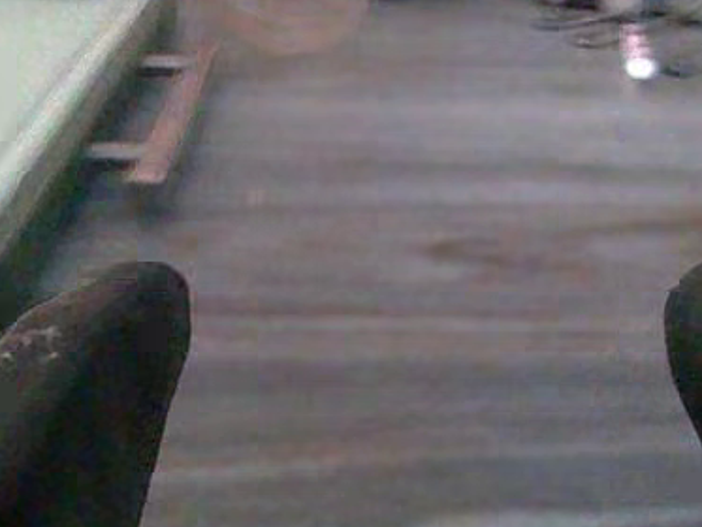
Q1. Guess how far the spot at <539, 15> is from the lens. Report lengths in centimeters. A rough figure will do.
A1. 48

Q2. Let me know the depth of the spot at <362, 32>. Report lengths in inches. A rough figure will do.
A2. 17

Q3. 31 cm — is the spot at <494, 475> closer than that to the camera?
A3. yes

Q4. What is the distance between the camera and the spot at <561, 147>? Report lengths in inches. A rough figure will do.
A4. 13

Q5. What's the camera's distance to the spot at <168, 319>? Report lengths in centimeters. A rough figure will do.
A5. 9

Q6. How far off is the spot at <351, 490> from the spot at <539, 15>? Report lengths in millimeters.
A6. 390

